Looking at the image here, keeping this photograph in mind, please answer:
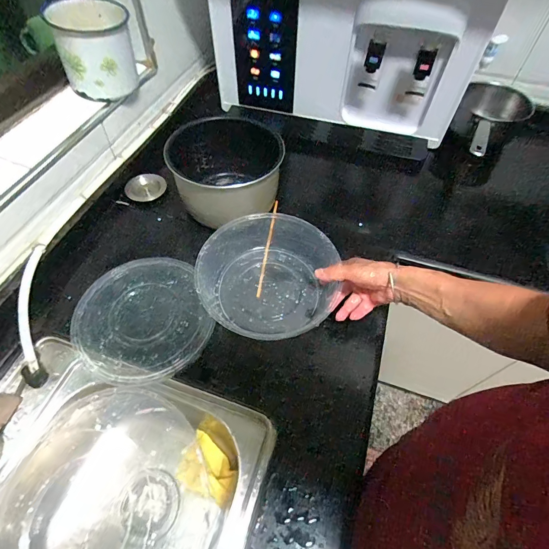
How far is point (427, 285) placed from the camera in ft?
1.55

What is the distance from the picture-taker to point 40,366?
54.1 cm

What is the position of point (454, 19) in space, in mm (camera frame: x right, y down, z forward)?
(325, -460, 616)

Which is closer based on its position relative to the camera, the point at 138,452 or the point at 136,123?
the point at 138,452

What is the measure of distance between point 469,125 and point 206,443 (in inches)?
34.58

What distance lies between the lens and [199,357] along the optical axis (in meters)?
0.54

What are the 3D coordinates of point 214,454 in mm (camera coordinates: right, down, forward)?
(-111, 331, 629)

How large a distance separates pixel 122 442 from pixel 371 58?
2.891 feet

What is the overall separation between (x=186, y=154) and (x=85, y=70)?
0.720ft

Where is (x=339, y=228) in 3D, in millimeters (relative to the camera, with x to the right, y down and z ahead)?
(210, -148, 1095)

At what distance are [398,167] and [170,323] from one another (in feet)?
2.27

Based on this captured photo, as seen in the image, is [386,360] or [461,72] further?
[386,360]

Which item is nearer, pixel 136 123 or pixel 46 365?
pixel 46 365

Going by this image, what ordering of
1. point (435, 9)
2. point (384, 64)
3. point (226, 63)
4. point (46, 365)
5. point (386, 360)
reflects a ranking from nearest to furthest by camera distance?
point (46, 365)
point (435, 9)
point (384, 64)
point (226, 63)
point (386, 360)

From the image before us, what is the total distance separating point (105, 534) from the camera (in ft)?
1.89

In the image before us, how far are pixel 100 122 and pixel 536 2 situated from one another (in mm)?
852

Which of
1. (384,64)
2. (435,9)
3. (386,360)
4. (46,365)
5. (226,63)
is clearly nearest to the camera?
(46,365)

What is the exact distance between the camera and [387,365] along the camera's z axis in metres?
1.08

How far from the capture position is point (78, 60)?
58.5 centimetres

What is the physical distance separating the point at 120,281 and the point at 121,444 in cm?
30.2

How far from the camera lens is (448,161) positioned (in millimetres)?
854

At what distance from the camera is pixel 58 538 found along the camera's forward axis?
1.768ft

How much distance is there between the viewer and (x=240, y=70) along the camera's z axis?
820mm
